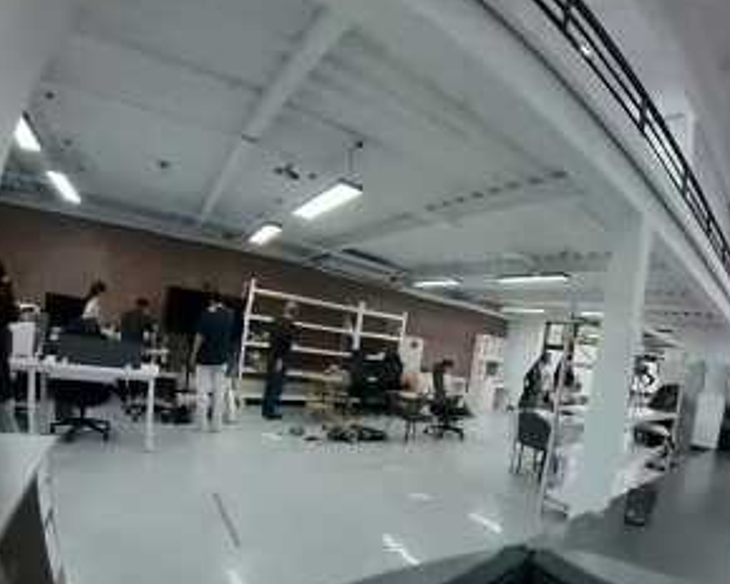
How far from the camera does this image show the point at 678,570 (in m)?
1.294

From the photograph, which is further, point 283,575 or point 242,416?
point 242,416

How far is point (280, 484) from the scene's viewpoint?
3332 millimetres

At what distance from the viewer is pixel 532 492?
3367mm

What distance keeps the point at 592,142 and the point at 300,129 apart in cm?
220.1

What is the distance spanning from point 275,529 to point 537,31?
11.231 feet

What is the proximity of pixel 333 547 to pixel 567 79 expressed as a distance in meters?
3.238

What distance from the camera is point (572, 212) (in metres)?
3.403

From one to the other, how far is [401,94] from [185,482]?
133.53 inches

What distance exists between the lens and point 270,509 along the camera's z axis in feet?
9.237

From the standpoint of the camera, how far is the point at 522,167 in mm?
2927

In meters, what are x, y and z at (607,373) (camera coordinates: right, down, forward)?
(1.772, 0.579, 2.386)

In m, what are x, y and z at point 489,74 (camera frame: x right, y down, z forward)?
(0.512, -1.063, 1.700)

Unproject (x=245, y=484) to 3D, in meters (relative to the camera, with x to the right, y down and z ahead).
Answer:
(-1.141, 1.612, 3.256)

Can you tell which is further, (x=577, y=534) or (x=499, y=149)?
(x=499, y=149)

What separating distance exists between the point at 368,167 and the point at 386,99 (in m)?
1.063

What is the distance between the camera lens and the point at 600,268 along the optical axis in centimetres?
420.0

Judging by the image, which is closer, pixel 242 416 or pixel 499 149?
pixel 499 149

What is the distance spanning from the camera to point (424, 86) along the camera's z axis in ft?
7.675

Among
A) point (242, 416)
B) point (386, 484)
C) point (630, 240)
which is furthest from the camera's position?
point (242, 416)

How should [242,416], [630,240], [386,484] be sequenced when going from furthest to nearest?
1. [242,416]
2. [386,484]
3. [630,240]

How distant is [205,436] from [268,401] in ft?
4.623

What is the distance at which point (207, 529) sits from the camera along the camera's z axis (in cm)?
241.3
